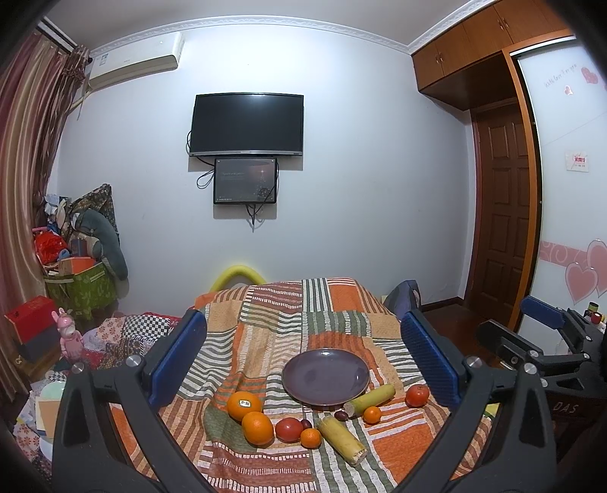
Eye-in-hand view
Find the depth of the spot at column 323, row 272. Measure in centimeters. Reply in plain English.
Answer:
The spot at column 323, row 272 lies at roughly 164.1cm from the camera.
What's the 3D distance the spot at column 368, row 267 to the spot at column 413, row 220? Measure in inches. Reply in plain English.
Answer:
Going straight from the spot at column 368, row 267 to the spot at column 413, row 220 covers 21.1in.
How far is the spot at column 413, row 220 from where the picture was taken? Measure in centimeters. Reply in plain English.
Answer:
The spot at column 413, row 220 appears at a camera distance of 173.7cm.
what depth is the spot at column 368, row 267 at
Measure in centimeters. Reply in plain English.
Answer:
From where the picture was taken, the spot at column 368, row 267 is about 171.4cm away.
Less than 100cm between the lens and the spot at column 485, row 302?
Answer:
No
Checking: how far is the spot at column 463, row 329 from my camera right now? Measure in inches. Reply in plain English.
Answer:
The spot at column 463, row 329 is at a depth of 61.9in.
